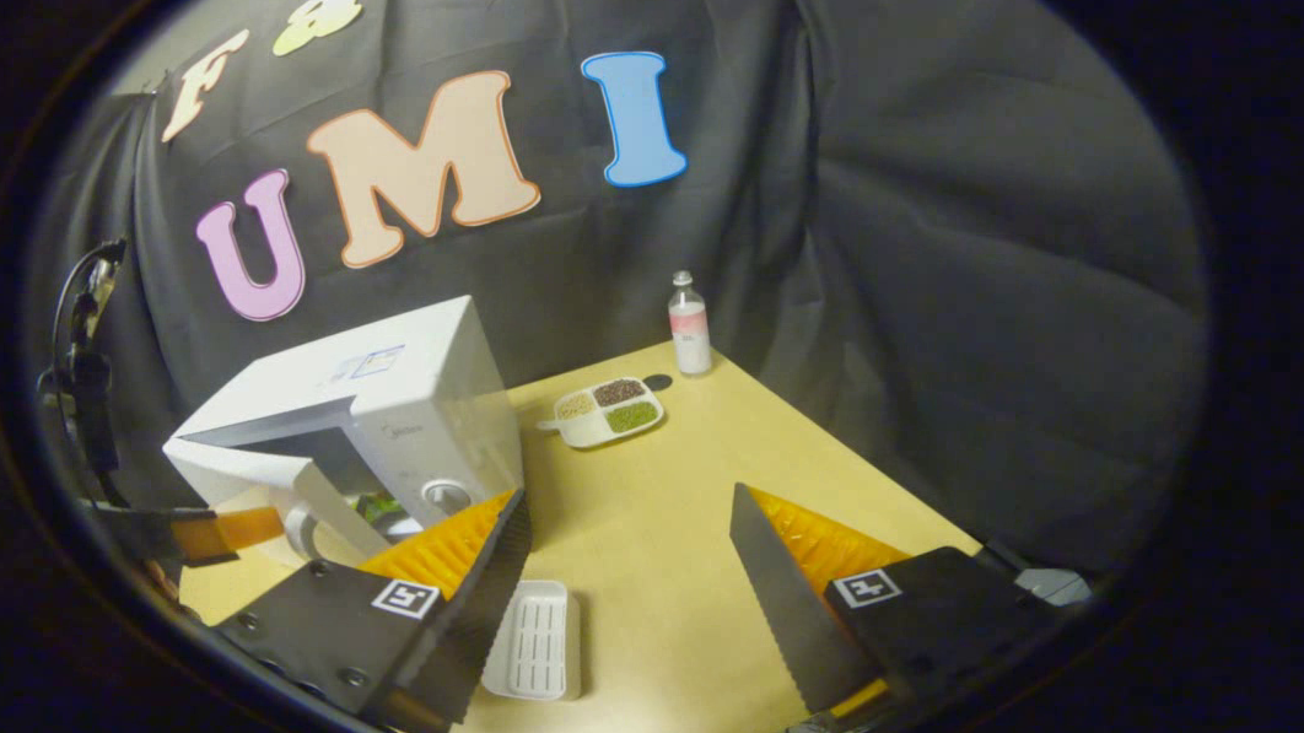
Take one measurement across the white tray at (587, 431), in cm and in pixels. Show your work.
Real span ≈ 16.8 cm
Opposite edges: (551, 430), (655, 396)
Span in the image = √((655 − 551)² + (430 − 396)²) = 109 px
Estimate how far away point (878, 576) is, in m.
0.062
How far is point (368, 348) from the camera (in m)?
0.379
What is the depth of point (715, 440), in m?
0.480
